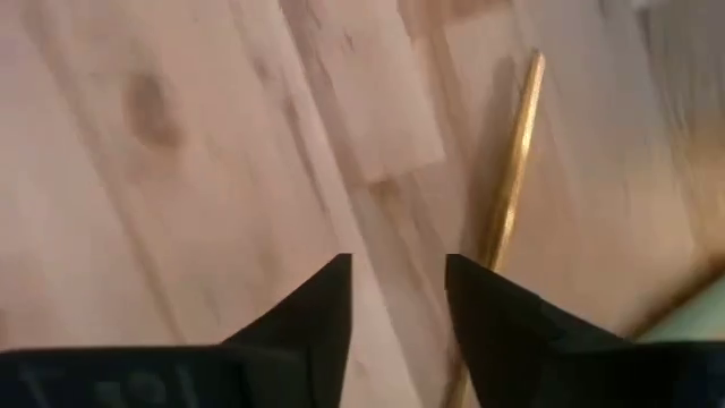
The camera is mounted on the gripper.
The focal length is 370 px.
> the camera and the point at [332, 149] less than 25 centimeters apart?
Yes
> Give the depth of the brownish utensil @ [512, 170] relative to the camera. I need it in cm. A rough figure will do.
About 15 centimeters
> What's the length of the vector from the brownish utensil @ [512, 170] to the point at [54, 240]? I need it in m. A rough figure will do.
About 0.20 meters
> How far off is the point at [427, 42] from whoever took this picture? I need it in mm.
About 146 millimeters
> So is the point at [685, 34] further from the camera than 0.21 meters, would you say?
No
